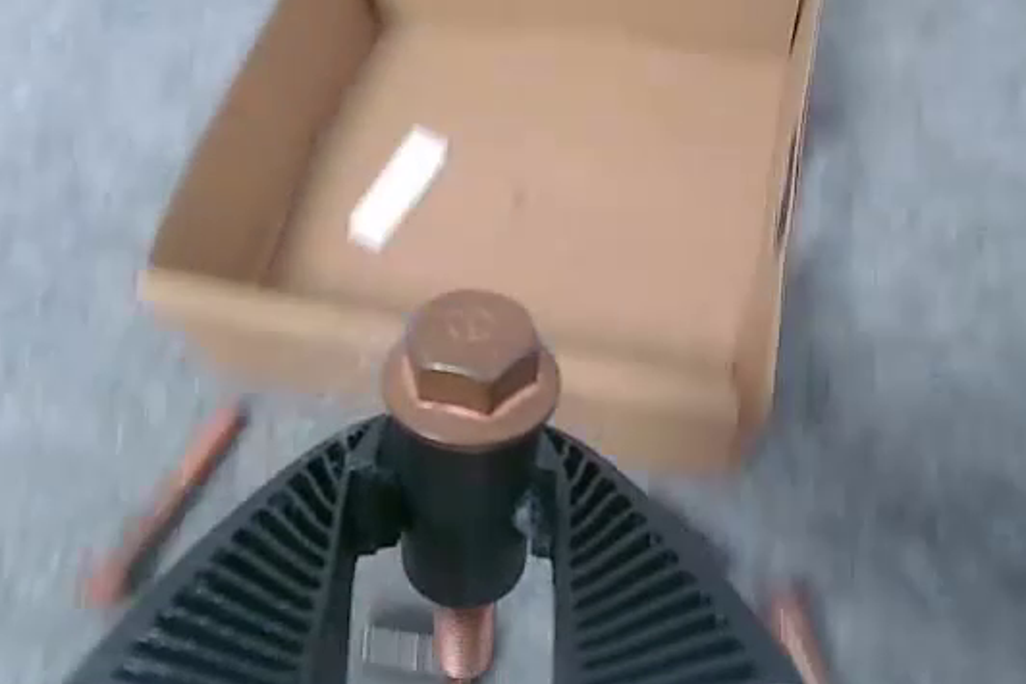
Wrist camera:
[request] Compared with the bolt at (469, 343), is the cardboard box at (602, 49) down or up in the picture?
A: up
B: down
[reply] A: up
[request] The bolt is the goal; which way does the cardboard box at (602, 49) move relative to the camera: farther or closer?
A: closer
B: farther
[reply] A: closer
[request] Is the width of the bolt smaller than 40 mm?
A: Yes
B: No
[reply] A: Yes
